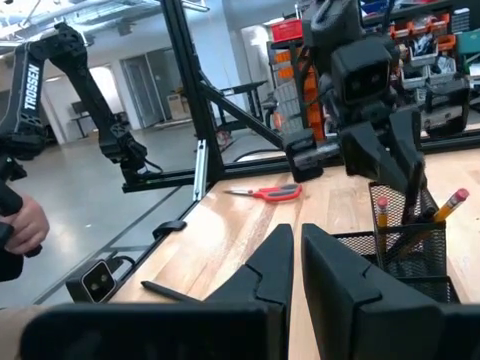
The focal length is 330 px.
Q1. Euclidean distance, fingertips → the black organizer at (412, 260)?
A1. It measures 20.2 cm.

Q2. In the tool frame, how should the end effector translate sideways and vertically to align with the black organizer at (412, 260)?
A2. Go 11.4 cm right and 10.1 cm down.

